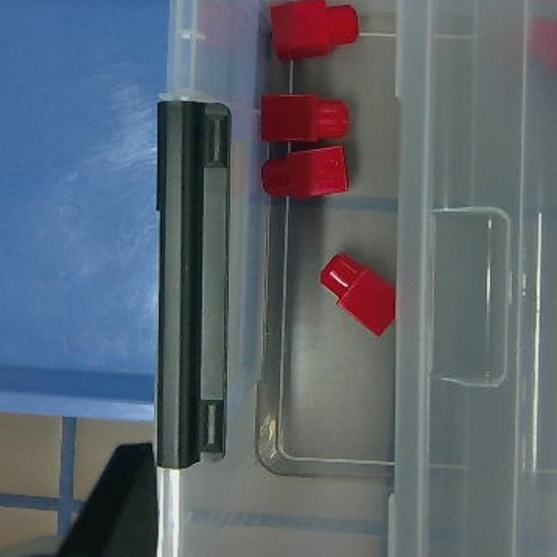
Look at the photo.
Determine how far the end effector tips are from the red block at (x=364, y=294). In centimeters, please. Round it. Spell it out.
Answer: Thirty-two centimetres.
